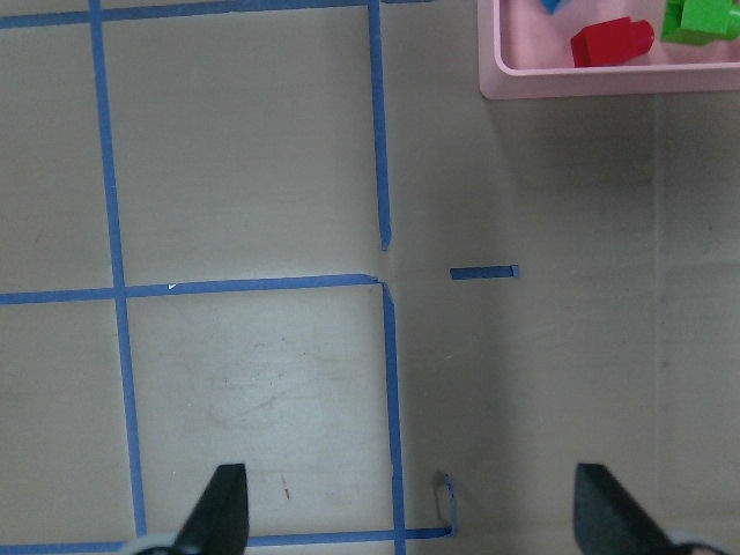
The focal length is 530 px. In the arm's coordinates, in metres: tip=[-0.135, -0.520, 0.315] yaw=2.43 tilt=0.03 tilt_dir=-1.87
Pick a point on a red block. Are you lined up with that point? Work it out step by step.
Red block: at (611, 43)
Going straight down, the gripper lands at: (392, 315)
Offset right in the image ≈ 0.178 m
Offset up in the image ≈ 0.225 m
Image right, in the arm's axes = (cos(yaw), sin(yaw)) = (cos(2.43), sin(2.43)) = (-0.757, 0.653)
Image up, in the arm's axes = (-sin(yaw), cos(yaw)) = (-0.653, -0.757)
Move = offset right × image right + offset up × image up = 0.178 × (-0.757, 0.653) + 0.225 × (-0.653, -0.757) = (-0.282, -0.054) m
New position = tip + move = (-0.135, -0.520) + (-0.282, -0.054) = (-0.417, -0.574) m
Length of the move = √((-0.282)² + (-0.054)²) = 0.287 m
Lined up (within 0.02 m)? 0.287 ≥ 0.02, so no
